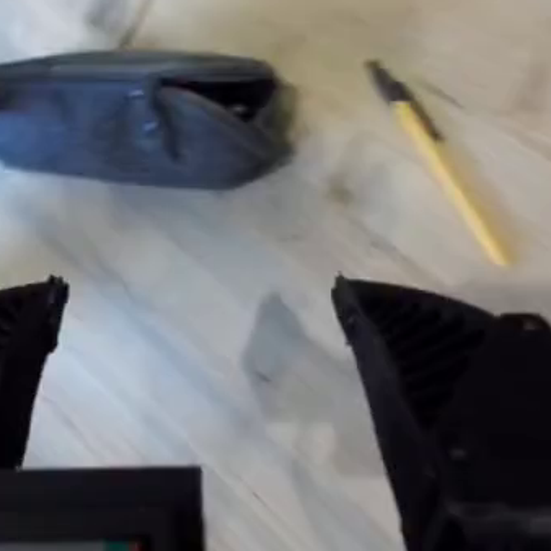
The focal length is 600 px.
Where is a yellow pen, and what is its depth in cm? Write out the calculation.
Position in the image: (440, 165)
Opposite edges: (376, 63), (507, 261)
Size in pixels = √((507 - 376)² + (261 - 63)²) = 237 px
Physical size ≈ 14.5 cm
Distance from the camera = focal length × physical size / size in pixels = 600 × 14.5 / 237 = 36.7 cm
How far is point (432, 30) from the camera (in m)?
0.370
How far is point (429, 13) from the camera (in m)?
0.371
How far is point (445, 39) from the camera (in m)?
0.367
